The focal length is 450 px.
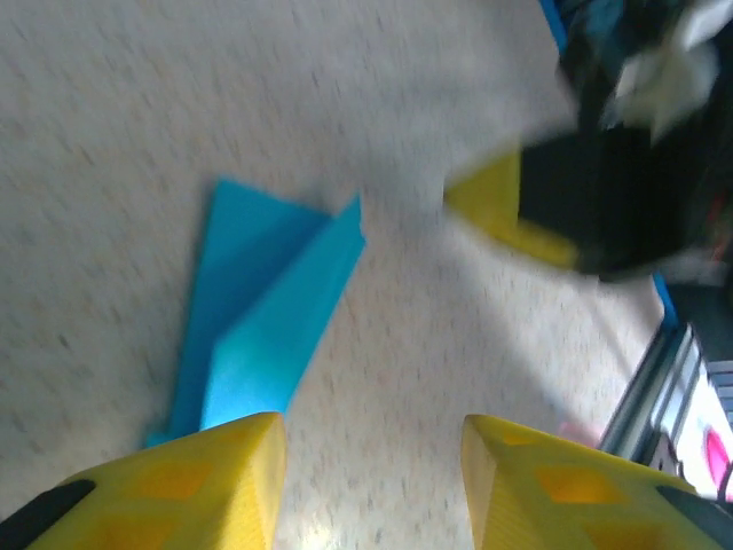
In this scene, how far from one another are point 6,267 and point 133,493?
0.119 m

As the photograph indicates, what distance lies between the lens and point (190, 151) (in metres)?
0.192

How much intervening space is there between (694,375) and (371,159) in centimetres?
53.2

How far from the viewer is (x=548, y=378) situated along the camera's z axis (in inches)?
13.06

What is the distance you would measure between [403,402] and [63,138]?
0.627 ft

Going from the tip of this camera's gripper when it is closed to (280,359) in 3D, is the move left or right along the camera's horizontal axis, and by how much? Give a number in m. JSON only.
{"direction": "left", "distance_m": 0.037}

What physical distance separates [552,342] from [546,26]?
0.376 metres

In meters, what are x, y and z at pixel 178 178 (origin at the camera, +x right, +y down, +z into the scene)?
(-0.079, -0.040, 0.185)

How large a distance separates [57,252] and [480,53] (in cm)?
36.2

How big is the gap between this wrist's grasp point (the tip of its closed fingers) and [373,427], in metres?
0.133

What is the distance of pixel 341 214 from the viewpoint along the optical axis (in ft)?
0.736

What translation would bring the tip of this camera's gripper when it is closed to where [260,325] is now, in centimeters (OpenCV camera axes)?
(-4.5, -1.3, 9.0)

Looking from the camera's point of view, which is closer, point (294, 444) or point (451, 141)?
point (294, 444)

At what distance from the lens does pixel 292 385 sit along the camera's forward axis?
0.192 m

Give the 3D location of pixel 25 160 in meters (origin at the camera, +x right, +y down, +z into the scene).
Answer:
(-0.117, -0.039, 0.152)

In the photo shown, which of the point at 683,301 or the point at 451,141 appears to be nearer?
the point at 451,141

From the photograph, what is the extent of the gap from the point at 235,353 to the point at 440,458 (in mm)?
135

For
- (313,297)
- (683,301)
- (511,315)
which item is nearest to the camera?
(313,297)

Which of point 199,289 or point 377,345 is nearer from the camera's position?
point 199,289

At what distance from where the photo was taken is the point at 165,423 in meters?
0.161

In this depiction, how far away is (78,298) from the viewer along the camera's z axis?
0.153 m

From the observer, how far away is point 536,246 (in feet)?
0.627

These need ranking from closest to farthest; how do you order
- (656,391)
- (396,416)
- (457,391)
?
(396,416), (457,391), (656,391)

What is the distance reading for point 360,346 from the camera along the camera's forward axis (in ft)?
0.743

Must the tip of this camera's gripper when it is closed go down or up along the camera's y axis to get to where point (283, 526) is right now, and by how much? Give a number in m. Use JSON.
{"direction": "down", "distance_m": 0.068}

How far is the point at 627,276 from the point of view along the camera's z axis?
0.183 m

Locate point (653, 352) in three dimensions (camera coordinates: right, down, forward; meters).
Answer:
(0.313, 0.085, 0.482)
